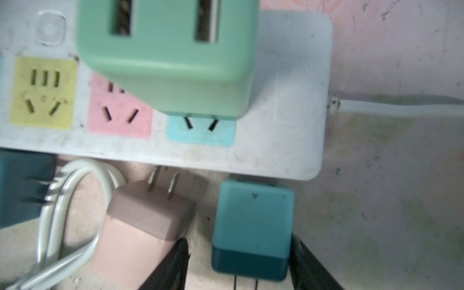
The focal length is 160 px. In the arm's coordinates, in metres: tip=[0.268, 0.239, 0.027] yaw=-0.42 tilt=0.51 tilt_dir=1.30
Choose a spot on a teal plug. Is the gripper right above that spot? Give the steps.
Teal plug: at (252, 226)
Spot straight below the gripper: (234, 245)
Gap right in the image ~ 0.010 m
Gap up in the image ~ 0.014 m
Image right, in the arm's axes = (cos(yaw), sin(yaw)) = (cos(-0.42), sin(-0.42)) = (0.913, -0.408)
Image up, in the arm's axes = (-sin(yaw), cos(yaw)) = (0.408, 0.913)
Move = gap right * image right + gap up * image up = 0.010 * (0.913, -0.408) + 0.014 * (0.408, 0.913) = (0.015, 0.009) m
Goal = tip + move = (0.268, 0.239) + (0.015, 0.009) = (0.283, 0.248) m
Distance to move = sqrt(0.015**2 + 0.009**2) = 0.017 m
Lined up (within 0.02 m)? 0.017 < 0.02, so yes
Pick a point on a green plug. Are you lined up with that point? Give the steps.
Green plug: at (170, 63)
Spot straight below the gripper: (234, 245)
Gap right in the image ~ -0.009 m
Gap up in the image ~ 0.066 m
Image right, in the arm's axes = (cos(yaw), sin(yaw)) = (cos(-0.42), sin(-0.42)) = (0.913, -0.408)
Image up, in the arm's axes = (-sin(yaw), cos(yaw)) = (0.408, 0.913)
Move = gap right * image right + gap up * image up = -0.009 * (0.913, -0.408) + 0.066 * (0.408, 0.913) = (0.019, 0.064) m
Goal = tip + move = (0.268, 0.239) + (0.019, 0.064) = (0.287, 0.303) m
Distance to move = sqrt(0.019**2 + 0.064**2) = 0.067 m
Lined up (within 0.02 m)? 0.067 >= 0.02, so no
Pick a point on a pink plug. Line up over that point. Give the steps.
Pink plug: at (140, 220)
Spot straight below the gripper: (234, 245)
Gap right in the image ~ -0.049 m
Gap up in the image ~ 0.016 m
Image right, in the arm's axes = (cos(yaw), sin(yaw)) = (cos(-0.42), sin(-0.42)) = (0.913, -0.408)
Image up, in the arm's axes = (-sin(yaw), cos(yaw)) = (0.408, 0.913)
Move = gap right * image right + gap up * image up = -0.049 * (0.913, -0.408) + 0.016 * (0.408, 0.913) = (-0.038, 0.035) m
Goal = tip + move = (0.268, 0.239) + (-0.038, 0.035) = (0.230, 0.274) m
Distance to move = sqrt((-0.038)**2 + 0.035**2) = 0.052 m
Lined up to begin with (within 0.02 m)? 0.052 >= 0.02, so no
